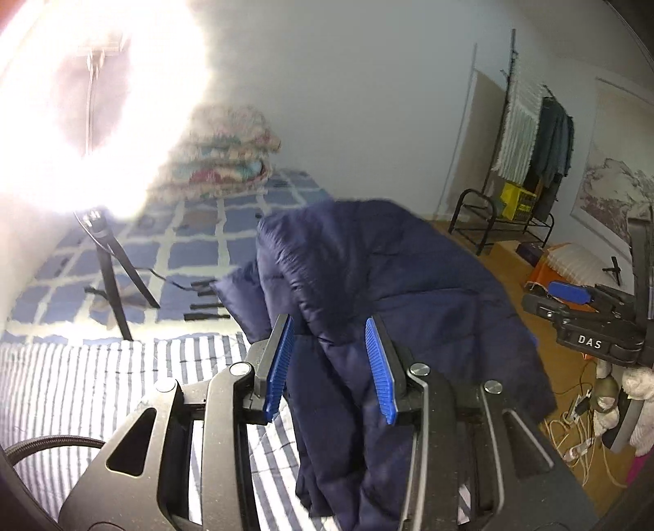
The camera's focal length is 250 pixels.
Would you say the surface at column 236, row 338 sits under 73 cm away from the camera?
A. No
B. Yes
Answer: B
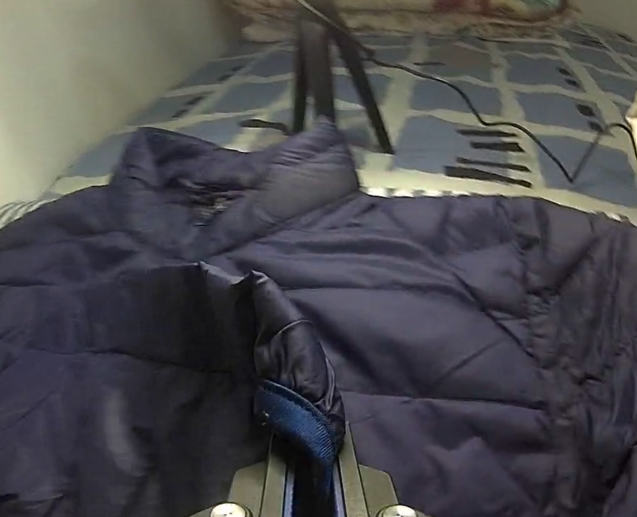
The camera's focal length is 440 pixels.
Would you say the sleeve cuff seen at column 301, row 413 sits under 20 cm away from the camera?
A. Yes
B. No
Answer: A
